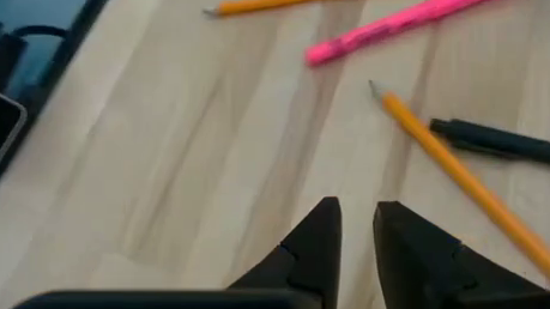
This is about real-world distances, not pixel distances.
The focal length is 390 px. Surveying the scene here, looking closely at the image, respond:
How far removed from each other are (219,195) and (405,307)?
14.2 cm

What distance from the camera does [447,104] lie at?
7.48 inches

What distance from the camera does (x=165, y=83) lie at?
0.246 m

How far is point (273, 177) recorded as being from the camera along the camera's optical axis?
7.99 inches

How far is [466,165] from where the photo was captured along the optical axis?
0.177 metres

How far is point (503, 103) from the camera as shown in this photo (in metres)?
0.182

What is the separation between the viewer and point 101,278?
211mm

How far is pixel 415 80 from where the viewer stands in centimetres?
20.0

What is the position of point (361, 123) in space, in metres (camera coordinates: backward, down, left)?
(-0.199, -0.016, -0.045)

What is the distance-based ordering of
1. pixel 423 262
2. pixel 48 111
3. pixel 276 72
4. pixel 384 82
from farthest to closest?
pixel 48 111 → pixel 276 72 → pixel 384 82 → pixel 423 262

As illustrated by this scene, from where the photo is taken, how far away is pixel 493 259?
0.524 ft

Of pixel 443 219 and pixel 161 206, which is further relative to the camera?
pixel 161 206

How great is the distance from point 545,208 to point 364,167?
0.083 metres

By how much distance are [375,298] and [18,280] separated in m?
0.189

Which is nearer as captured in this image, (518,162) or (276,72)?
(518,162)

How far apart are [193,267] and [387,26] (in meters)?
0.163

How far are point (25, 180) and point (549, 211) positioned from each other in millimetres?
284

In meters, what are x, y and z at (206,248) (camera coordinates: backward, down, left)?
(-0.200, 0.047, 0.033)

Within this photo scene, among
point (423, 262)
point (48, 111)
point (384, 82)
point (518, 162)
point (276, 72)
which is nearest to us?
point (423, 262)

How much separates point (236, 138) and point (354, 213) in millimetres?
77

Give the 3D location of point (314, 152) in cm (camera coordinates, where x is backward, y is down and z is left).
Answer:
(-20.1, -0.1, -2.1)

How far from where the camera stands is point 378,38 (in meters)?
0.213
